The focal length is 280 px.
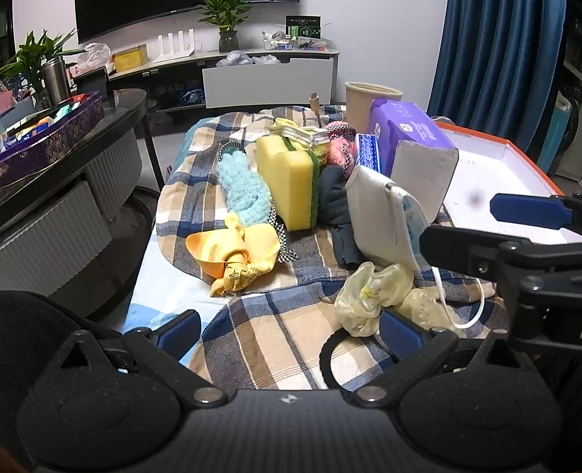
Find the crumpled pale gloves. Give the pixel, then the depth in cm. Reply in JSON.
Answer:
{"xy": [366, 297], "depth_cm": 16.3}

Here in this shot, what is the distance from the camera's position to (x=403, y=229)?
146 millimetres

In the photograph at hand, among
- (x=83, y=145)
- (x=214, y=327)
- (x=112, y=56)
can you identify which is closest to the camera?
(x=214, y=327)

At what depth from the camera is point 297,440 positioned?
1.71 inches

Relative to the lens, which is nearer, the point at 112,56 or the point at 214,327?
the point at 214,327

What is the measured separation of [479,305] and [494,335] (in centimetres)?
16.9

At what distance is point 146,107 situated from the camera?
56.9cm

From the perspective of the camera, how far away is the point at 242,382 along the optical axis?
16.8cm

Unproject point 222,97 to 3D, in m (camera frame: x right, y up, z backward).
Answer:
(-0.332, 0.675, -1.195)

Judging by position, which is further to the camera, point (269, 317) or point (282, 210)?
point (282, 210)

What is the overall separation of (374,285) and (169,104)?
1.582m

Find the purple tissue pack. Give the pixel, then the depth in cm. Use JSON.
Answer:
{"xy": [415, 150], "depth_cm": 23.6}

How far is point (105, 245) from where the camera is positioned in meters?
0.478

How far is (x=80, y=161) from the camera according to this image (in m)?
0.370

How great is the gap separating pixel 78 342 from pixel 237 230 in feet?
0.576

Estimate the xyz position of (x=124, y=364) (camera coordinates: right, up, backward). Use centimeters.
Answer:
(-6.0, -4.6, -7.9)

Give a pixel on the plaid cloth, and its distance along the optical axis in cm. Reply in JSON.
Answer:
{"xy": [277, 352], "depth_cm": 18.6}

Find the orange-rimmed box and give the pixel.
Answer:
[533, 162]

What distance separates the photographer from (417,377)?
0.062 m

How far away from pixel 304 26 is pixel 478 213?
4.968ft

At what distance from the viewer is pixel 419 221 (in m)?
0.140
